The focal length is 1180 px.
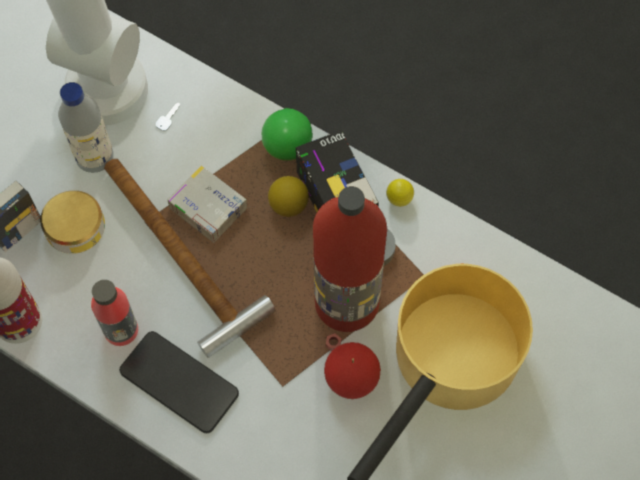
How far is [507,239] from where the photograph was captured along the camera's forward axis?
1646 millimetres

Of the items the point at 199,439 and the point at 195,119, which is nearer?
the point at 199,439

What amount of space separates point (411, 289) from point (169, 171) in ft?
1.35

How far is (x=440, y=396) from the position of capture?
4.937 feet

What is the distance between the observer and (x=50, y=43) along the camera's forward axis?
160.7cm

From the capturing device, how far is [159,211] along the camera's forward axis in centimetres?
166.5

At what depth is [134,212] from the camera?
5.467 ft

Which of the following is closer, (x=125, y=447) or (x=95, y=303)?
(x=95, y=303)

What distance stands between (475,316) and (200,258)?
38.5cm

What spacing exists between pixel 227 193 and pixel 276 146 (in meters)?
0.10

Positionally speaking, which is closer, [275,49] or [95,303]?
[95,303]

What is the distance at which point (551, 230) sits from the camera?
257.0 cm

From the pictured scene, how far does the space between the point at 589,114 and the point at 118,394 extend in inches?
59.82

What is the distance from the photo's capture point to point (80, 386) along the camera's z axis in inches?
61.37

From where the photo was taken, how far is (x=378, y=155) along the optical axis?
2651mm

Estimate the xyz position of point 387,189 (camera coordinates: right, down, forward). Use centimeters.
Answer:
(9.4, -7.0, 164.8)

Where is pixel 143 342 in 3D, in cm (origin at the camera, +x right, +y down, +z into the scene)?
(-23.5, 13.7, 157.6)
